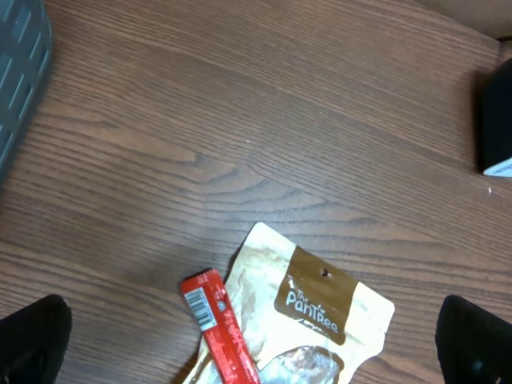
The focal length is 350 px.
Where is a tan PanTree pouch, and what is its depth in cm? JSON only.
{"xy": [314, 318], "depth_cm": 29.2}
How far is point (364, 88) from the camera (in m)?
0.361
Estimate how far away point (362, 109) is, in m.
0.357
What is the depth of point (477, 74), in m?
0.394
